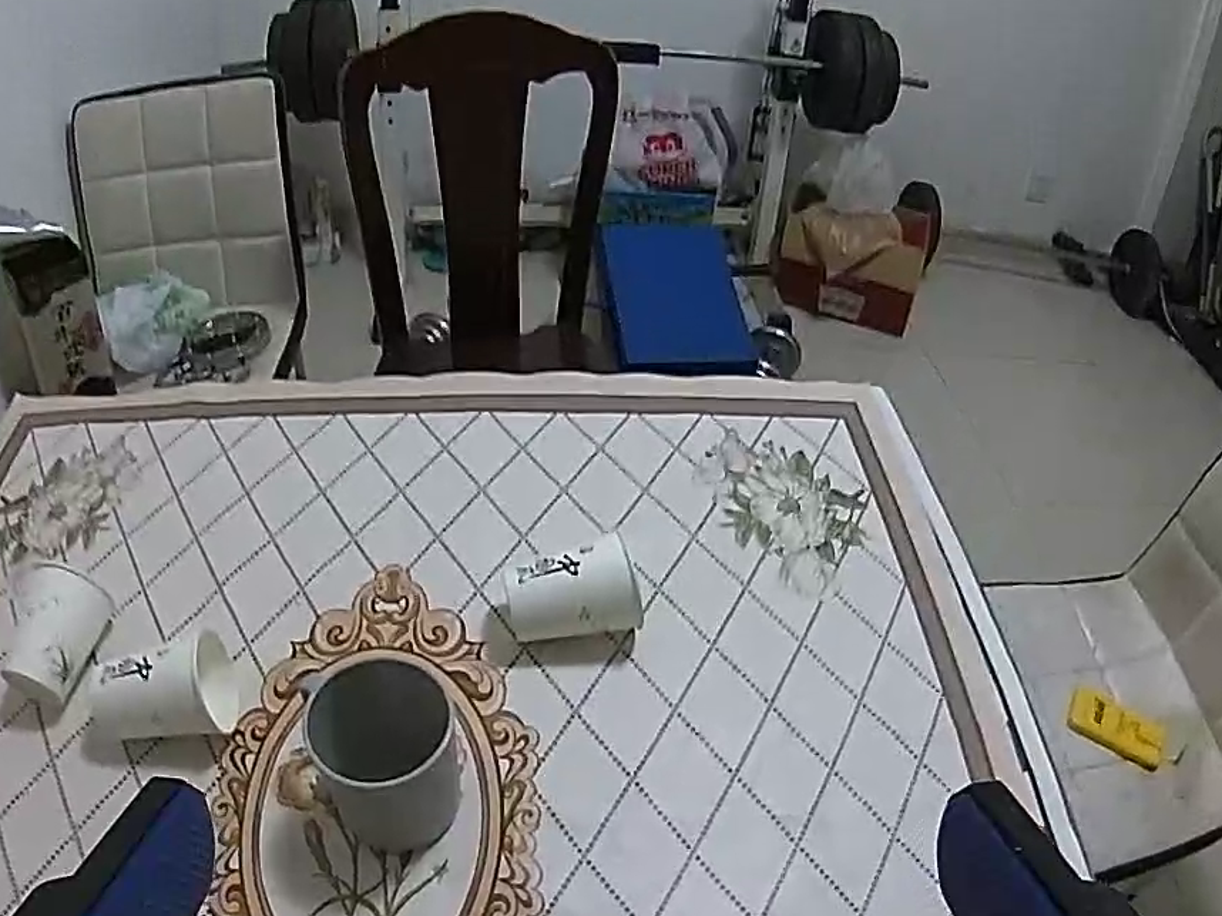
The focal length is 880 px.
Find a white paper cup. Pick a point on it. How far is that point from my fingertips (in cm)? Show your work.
Where the fingertips would meet: at (580, 777), depth ≈ 12.9 cm
White paper cup: at (567, 593), depth ≈ 60.4 cm
Forward = object depth − fingertip depth = 60.4 − 12.9 = 47.5 cm
Right of the fingertips ≈ -0.5 cm
Down from the fingertips ≈ 0.4 cm
Straight-line distance = √(forward² + right² + down²) = √(47.5² + (-0.5)² + 0.4²) = 47.5 cm
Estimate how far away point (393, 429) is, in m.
0.799
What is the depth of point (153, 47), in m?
1.585
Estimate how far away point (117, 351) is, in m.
1.276
